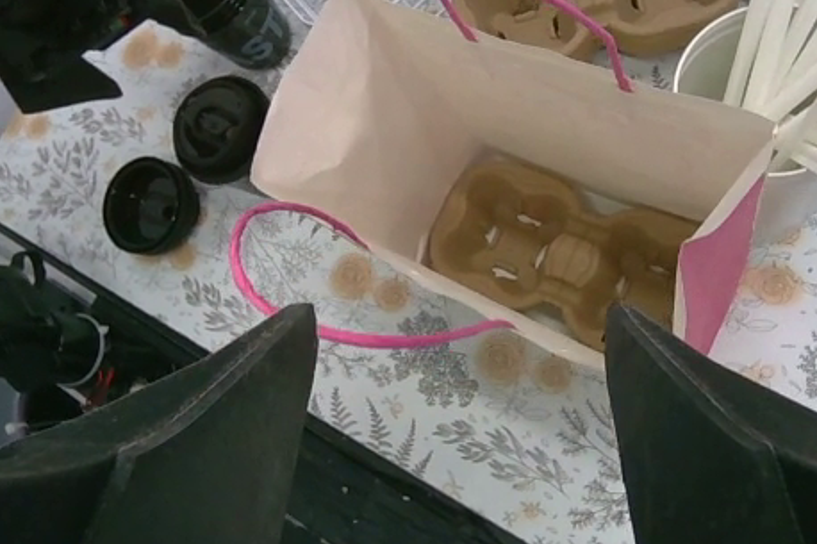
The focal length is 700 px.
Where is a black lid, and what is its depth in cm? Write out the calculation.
Pixel: (220, 118)
Edges: (201, 179), (231, 78)
Apparent size = sqrt((231 - 201)**2 + (179 - 78)**2) = 105 px
True size ~ 8.3 cm
Depth = focal length * true size / apparent size = 700 * 8.3 / 105 = 55.3 cm
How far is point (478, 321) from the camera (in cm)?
55.1
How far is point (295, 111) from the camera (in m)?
0.34
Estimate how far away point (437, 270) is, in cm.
52.9
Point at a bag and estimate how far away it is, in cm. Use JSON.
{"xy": [395, 97], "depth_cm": 39.9}
